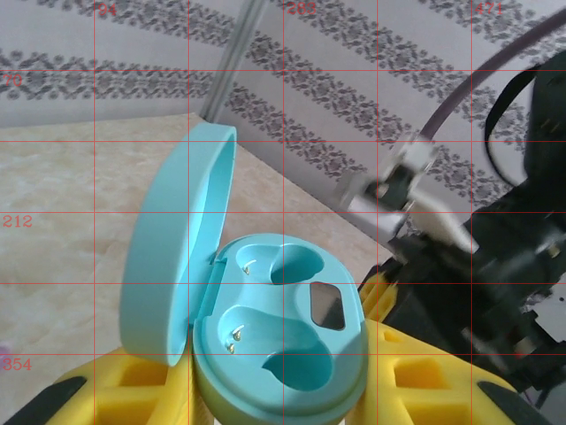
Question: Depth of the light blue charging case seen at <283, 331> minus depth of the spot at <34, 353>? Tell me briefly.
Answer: About -20.6 cm.

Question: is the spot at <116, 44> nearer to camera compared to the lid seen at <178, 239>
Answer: No.

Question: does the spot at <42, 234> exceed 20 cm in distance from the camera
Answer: Yes.

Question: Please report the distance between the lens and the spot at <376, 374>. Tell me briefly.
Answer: That's 6.6 cm.

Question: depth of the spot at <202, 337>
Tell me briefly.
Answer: The spot at <202, 337> sits about 7.2 cm away.

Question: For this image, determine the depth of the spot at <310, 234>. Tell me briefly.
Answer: Close to 66.8 cm.

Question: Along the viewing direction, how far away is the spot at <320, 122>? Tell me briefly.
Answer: 83.2 cm or so.

